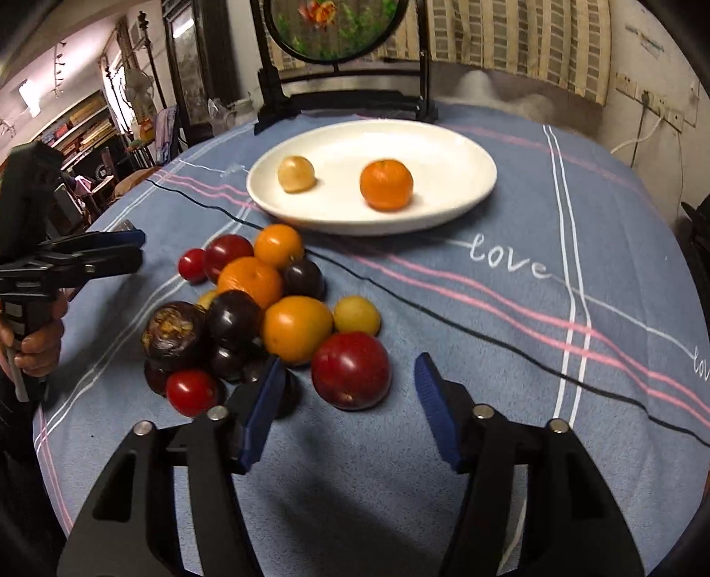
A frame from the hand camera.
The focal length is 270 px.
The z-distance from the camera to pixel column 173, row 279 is 8.4 inches.
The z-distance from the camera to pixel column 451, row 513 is 3.4 inches.
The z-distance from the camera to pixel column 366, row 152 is 12.3 inches.
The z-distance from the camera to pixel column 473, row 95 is 29.8 inches.
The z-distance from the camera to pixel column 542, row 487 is 1.7 inches.
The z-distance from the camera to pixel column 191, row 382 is 4.8 inches.
